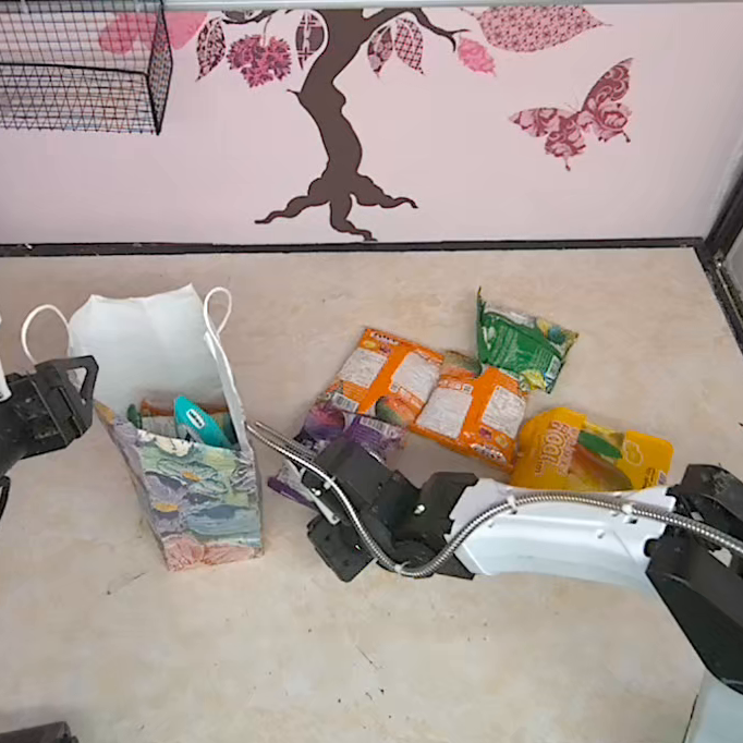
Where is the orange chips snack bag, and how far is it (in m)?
(149, 416), 0.952 m
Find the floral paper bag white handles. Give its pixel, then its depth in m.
(177, 424), 0.823 m
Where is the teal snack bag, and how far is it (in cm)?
(190, 415), 81.7 cm
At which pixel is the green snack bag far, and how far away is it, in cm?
(534, 350), 106.2 cm
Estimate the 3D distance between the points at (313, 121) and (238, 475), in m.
0.57
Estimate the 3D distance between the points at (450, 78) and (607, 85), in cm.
22.5
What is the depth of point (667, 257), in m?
1.24
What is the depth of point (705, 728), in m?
0.61
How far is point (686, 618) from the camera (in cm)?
48.3
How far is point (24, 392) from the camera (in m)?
0.62
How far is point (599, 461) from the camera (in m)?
0.93
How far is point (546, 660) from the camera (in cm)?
84.7
